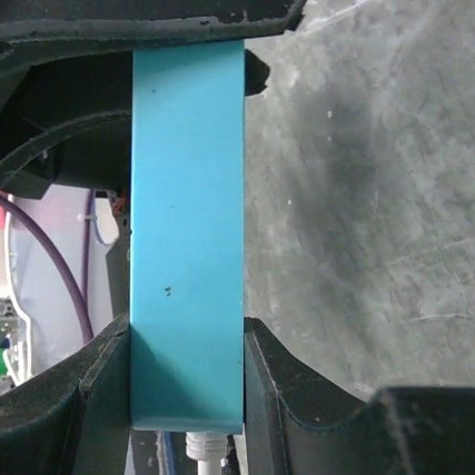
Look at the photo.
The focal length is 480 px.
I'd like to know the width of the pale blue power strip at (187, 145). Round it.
The real-world width of the pale blue power strip at (187, 145) is close to 1in.
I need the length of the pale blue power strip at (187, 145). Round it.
The length of the pale blue power strip at (187, 145) is about 4in.
